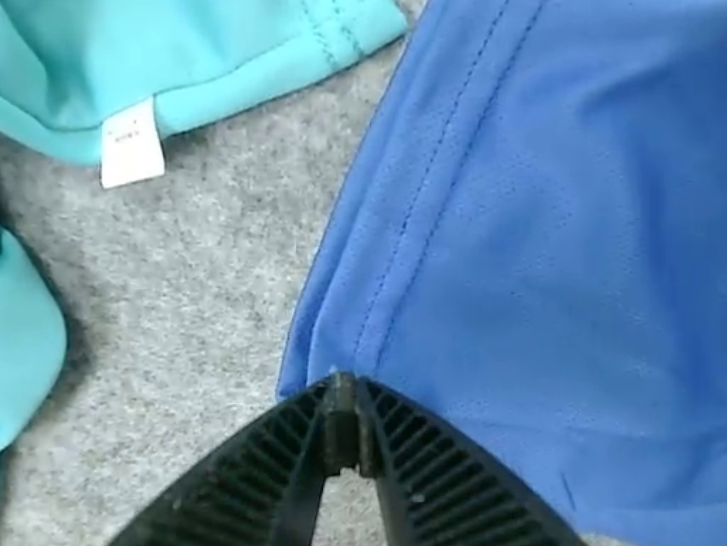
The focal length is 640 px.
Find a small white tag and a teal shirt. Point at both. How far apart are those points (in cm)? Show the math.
Small white tag: at (132, 145), depth ~ 14.3 cm
Teal shirt: at (158, 19), depth ~ 14.8 cm
Gap across the image ~ 3.0 cm
Depth gap = 14.8 - 14.3 = 0.5 cm
Distance = sqrt(gap across the image**2 + depth gap**2) = sqrt(3.0**2 + 0.5**2) = 3.0 cm
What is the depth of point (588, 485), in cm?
16.3
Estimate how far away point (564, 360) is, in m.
0.157
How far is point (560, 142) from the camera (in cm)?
14.2
